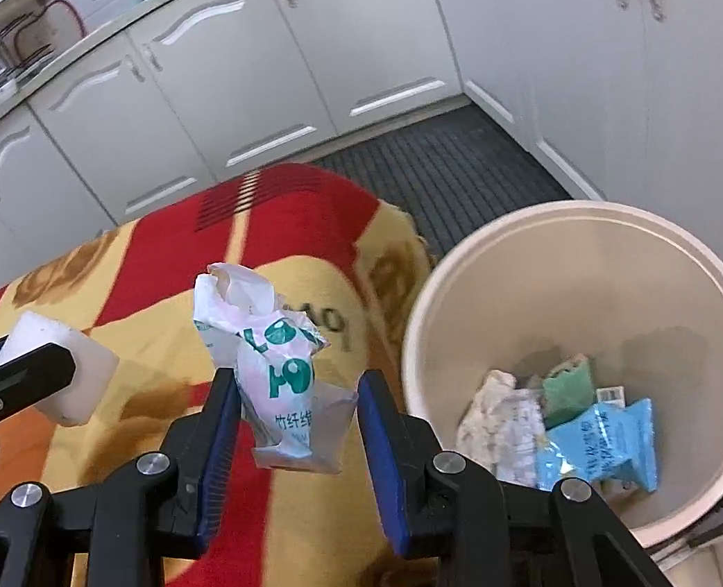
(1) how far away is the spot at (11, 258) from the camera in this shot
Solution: Around 0.869 meters.
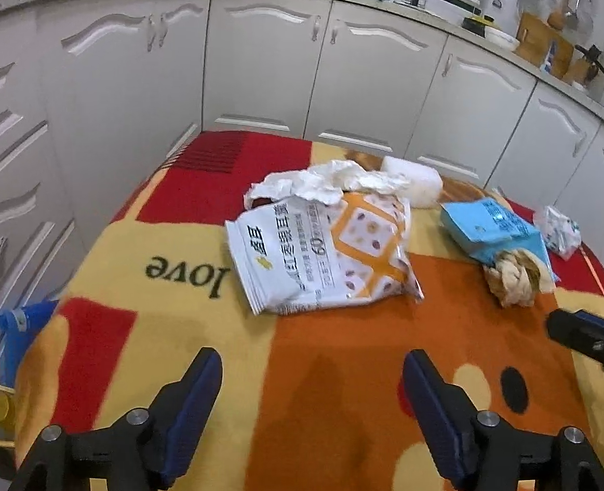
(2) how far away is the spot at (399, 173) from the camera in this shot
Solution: Around 0.276 meters.
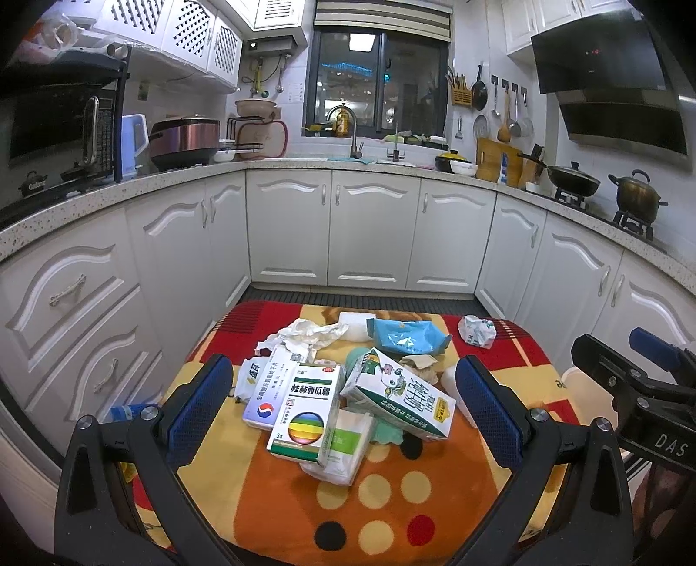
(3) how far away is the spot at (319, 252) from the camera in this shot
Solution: Around 1.456 meters.
